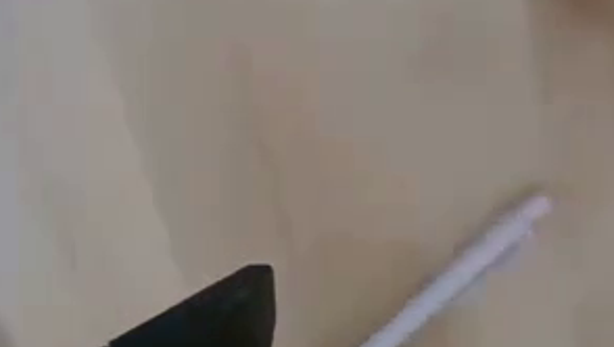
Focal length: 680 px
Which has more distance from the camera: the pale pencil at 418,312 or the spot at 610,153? The pale pencil at 418,312
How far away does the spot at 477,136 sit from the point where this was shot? 20.8 cm
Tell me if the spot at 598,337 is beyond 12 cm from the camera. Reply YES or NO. YES
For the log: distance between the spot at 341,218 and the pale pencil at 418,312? 4.3 cm
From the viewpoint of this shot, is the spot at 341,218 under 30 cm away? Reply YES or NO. YES
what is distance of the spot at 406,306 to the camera 23.5 cm
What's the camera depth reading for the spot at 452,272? 22.5 cm
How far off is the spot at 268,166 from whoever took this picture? 23.6 cm
